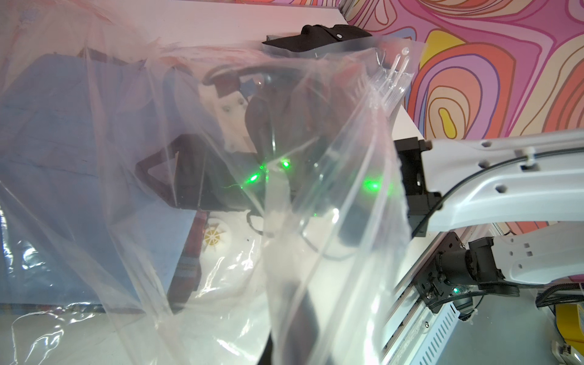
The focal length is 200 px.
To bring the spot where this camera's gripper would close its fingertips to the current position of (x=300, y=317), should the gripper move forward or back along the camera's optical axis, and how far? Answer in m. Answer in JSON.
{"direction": "back", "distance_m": 0.023}

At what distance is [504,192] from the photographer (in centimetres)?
13.5

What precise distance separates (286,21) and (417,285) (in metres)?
0.697

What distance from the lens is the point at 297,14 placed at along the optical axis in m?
0.612

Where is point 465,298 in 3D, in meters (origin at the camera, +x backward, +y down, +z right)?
(-0.439, 0.241, 0.374)

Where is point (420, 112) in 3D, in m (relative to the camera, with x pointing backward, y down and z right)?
(-0.693, -0.213, 0.436)

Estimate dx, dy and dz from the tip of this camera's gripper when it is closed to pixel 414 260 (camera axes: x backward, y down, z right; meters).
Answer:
(-0.346, 0.113, 0.265)

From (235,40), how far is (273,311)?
21.00 inches

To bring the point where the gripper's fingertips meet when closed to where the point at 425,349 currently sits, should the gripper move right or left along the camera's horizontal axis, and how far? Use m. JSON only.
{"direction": "right", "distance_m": 0.246}

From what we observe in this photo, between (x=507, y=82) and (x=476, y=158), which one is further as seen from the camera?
(x=507, y=82)

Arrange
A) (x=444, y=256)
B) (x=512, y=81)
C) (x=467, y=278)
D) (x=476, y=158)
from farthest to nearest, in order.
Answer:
(x=512, y=81) → (x=444, y=256) → (x=467, y=278) → (x=476, y=158)

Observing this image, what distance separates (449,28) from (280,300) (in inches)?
30.61

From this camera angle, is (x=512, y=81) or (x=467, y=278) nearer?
(x=467, y=278)

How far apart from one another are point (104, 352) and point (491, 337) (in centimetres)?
70.3

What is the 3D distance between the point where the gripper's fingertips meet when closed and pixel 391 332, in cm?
38.3

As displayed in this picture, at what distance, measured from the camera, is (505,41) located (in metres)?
0.483

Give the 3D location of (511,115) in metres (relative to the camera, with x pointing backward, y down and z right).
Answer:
(-0.516, -0.153, 0.556)

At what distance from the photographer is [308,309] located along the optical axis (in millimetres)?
75

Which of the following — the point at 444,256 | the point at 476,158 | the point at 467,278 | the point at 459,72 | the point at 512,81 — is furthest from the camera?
the point at 459,72

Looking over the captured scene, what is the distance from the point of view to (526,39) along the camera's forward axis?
45.7 centimetres

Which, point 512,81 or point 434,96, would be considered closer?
point 512,81

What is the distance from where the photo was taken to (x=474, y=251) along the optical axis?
36.6 centimetres

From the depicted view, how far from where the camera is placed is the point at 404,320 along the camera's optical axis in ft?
1.261

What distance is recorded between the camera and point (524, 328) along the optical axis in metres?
0.504

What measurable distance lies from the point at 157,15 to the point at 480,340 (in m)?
0.926

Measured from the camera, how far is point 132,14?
15.22 inches

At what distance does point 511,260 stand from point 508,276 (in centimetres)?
2.1
